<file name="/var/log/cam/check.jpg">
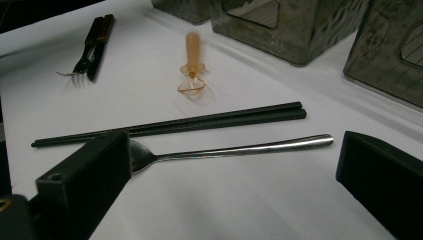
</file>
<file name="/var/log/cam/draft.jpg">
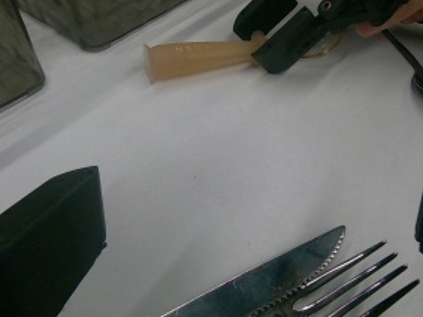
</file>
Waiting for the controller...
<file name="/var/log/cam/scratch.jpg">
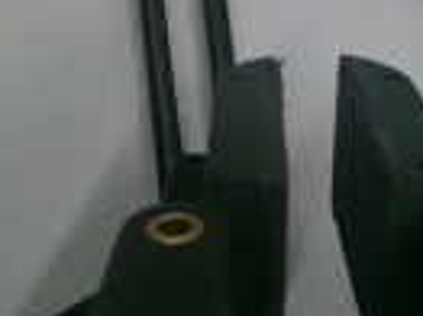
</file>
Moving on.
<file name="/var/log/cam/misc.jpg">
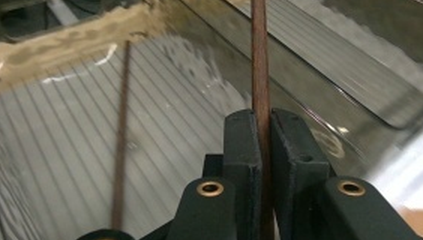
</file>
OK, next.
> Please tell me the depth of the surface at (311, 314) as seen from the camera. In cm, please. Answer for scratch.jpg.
12.1
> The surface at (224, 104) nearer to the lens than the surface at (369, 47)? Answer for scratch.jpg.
yes
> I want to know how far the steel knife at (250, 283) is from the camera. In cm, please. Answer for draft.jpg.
12.4
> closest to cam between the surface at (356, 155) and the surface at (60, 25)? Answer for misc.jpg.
surface at (356, 155)
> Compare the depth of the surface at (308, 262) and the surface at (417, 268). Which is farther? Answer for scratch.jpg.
surface at (308, 262)
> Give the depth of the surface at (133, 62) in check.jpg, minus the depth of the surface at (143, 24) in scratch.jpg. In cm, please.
14.5
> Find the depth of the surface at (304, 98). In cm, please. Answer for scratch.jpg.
13.4
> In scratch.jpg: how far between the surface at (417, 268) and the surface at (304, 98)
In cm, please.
6.1
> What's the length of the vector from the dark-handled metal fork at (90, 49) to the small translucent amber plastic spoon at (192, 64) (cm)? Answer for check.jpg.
17.2
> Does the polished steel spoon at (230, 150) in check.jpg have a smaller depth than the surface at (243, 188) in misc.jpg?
no
